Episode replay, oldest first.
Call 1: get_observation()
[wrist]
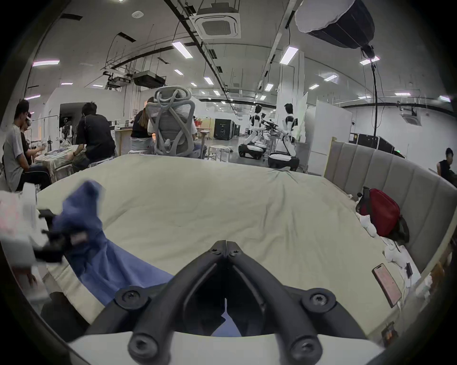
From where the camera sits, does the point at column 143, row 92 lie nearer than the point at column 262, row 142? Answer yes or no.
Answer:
no
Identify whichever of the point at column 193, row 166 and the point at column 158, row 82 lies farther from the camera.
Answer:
the point at column 158, row 82
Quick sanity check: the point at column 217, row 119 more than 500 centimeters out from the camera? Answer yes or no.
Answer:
yes
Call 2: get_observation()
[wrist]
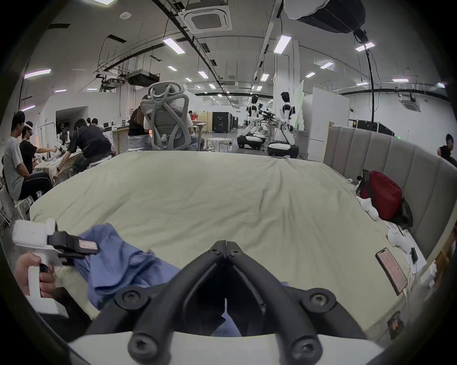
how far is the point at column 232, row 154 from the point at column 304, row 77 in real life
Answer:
686 centimeters
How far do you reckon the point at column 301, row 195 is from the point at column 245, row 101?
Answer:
737 centimeters
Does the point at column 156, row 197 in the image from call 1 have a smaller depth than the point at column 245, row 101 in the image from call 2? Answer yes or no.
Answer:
yes
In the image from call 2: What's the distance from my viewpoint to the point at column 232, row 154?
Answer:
107 centimeters
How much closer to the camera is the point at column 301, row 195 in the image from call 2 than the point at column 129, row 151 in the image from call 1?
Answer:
99 centimeters
